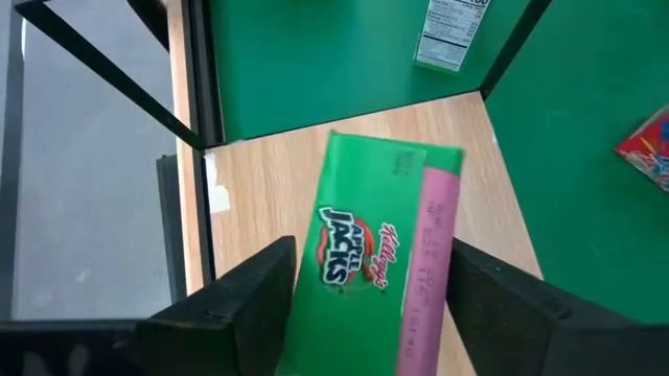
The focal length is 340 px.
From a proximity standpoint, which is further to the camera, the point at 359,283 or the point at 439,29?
the point at 439,29

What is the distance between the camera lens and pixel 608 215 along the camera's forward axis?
23.9cm

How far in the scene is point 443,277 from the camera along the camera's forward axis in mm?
87

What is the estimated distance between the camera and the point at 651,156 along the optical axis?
0.230 metres

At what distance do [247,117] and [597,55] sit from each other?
11.49 inches

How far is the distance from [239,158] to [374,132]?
93mm

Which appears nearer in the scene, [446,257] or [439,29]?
[446,257]

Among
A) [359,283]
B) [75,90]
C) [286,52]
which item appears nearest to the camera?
[359,283]

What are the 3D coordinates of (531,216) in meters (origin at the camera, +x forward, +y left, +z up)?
(0.245, -0.141, -0.019)

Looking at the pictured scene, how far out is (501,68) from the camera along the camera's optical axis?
200 millimetres

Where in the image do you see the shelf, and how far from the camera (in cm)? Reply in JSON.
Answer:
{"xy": [261, 198], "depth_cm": 22.2}

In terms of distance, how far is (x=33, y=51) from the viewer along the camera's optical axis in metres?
1.368

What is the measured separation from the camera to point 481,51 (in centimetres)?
28.2

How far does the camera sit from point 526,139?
0.260 meters

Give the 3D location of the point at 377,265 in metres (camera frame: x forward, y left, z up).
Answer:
(0.086, -0.010, -0.019)

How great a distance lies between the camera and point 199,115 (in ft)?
0.898

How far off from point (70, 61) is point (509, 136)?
5.530ft

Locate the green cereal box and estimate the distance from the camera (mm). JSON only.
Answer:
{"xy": [382, 256], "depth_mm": 87}
